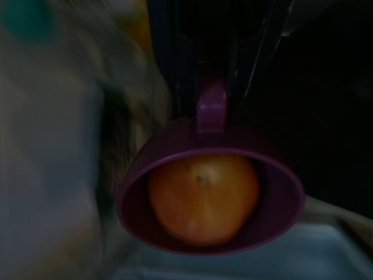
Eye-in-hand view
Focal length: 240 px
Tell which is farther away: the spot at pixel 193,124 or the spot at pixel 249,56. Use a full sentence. Of the spot at pixel 193,124 and the spot at pixel 249,56, the one farther from the camera is the spot at pixel 193,124.
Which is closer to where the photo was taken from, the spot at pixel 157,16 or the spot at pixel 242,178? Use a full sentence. Depth-wise, of the spot at pixel 157,16 and the spot at pixel 242,178, the nearer is the spot at pixel 157,16.
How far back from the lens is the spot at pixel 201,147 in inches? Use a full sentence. The camera is separated from the spot at pixel 201,147 by 3.3 inches.
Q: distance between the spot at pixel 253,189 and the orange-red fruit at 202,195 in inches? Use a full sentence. A straight line from the spot at pixel 253,189 to the orange-red fruit at 202,195 would be 1.1 inches long.
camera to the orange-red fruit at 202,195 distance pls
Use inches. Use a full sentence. Measured from the camera, the orange-red fruit at 202,195 is 4.4 inches away.
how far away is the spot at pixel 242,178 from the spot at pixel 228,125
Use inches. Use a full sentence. The distance separating the spot at pixel 228,125 and the spot at pixel 242,178 is roughly 1.3 inches.
